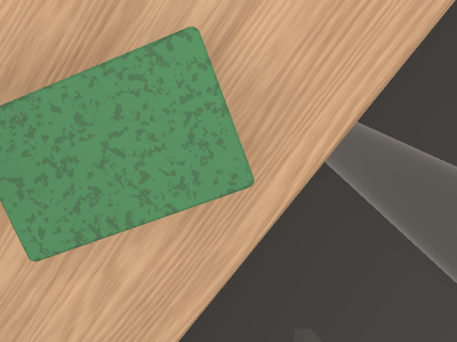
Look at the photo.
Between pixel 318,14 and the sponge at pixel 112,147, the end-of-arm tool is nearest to the sponge at pixel 112,147.
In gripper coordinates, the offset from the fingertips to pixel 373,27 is 10 cm right, 8 cm up and 11 cm forward.
